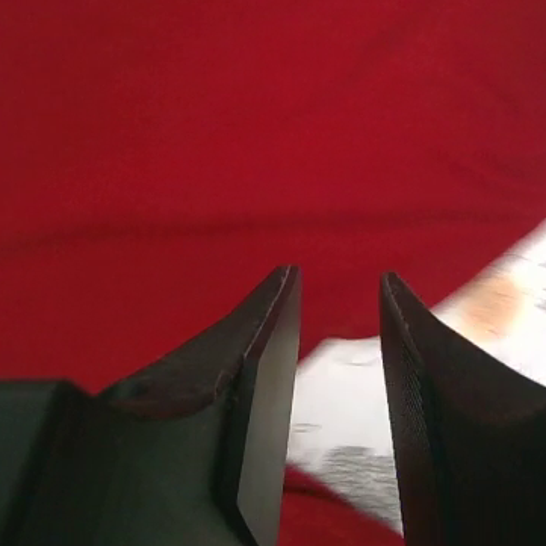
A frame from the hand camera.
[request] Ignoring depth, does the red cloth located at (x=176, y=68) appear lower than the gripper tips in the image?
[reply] No.
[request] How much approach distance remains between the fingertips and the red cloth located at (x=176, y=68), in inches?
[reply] Only counting the approach direction, the red cloth located at (x=176, y=68) is forward of the fingertip plane by 5.0 in.
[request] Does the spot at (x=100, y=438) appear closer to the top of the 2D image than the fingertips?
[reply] No.
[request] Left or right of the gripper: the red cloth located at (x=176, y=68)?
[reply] In the photo, the red cloth located at (x=176, y=68) is found to the left of the gripper.
